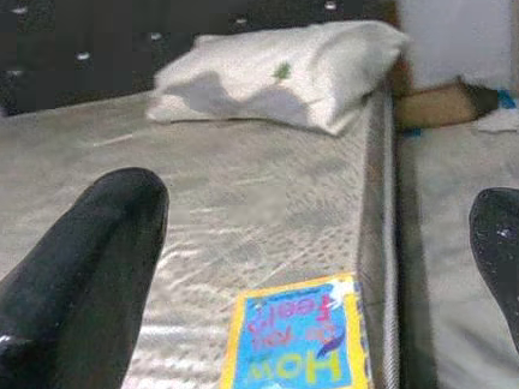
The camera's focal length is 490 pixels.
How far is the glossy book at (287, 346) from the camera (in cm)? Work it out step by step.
Actual span: about 15.8 cm
Opposite edges: (226, 355), (367, 336)
Span in the image = sqrt((367 - 226)^2 + (355 - 336)^2) = 142 px
Distance = focal length * actual span / span in the image = 490 * 15.8 / 142 = 54.5 cm
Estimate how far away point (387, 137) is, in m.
1.087
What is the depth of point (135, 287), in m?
0.086
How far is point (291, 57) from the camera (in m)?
1.075
